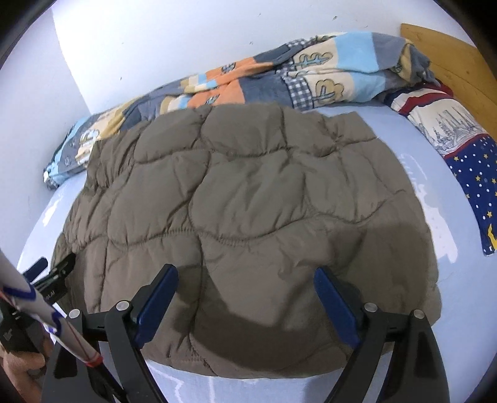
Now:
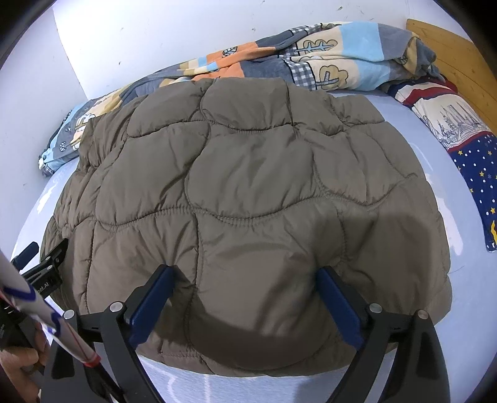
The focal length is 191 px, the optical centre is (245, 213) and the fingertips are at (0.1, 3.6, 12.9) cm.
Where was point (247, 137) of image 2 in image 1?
[245, 163]
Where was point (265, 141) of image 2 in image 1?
[260, 167]
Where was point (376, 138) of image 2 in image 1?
[368, 155]
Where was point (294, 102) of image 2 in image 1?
[289, 126]
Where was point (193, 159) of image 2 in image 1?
[196, 187]
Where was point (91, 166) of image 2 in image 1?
[100, 187]
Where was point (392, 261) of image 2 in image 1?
[378, 272]
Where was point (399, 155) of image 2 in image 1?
[389, 172]
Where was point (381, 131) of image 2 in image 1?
[373, 149]
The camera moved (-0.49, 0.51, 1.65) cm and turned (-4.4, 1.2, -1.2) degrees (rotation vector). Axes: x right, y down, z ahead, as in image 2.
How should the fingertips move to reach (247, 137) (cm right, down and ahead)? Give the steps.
Match in image 1: (245, 163)
Lens distortion: too large to triangulate
Estimated depth ~ 15.3 cm
Right of the camera ~ 0.2 cm
Down from the camera ~ -6.5 cm
From the fingertips = (right, down, depth) - fingertips = (0.2, -6.5, 15.3) - (0.1, 3.6, 12.9) = (0.1, -10.1, 2.4) cm
Between the fingers? no
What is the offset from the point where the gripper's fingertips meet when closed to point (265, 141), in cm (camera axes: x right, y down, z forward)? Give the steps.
Match in image 1: (260, 167)
Lens distortion: too large to triangulate
Estimated depth ~ 14.9 cm
Right of the camera ~ 1.6 cm
Down from the camera ~ -5.9 cm
From the fingertips = (right, down, depth) - fingertips = (1.6, -5.9, 14.9) - (0.1, 3.6, 12.9) = (1.5, -9.5, 2.0) cm
Between the fingers? no
